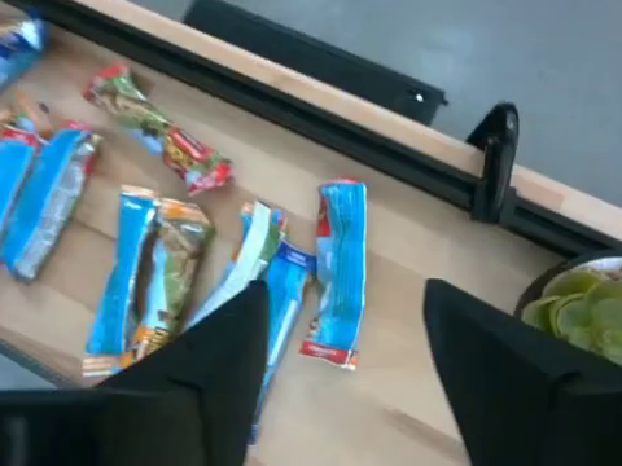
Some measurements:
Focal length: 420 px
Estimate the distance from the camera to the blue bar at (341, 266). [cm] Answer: 26.9
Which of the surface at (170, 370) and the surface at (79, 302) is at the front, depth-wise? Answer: surface at (170, 370)
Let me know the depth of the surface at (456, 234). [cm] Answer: 28.4
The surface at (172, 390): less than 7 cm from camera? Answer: yep
